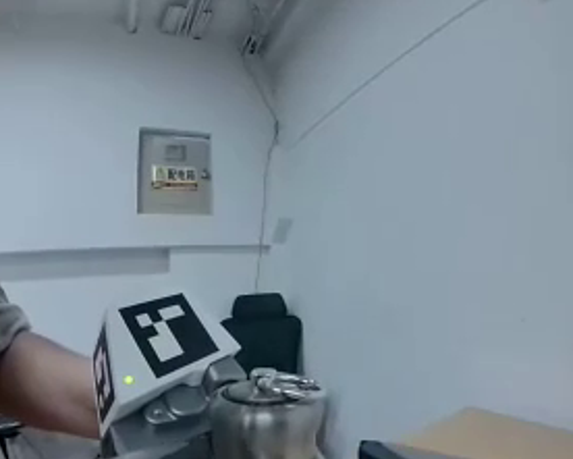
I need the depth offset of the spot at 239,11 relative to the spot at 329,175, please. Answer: approximately 1.2ft
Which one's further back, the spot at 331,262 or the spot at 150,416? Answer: the spot at 331,262
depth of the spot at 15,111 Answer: approximately 5.5ft
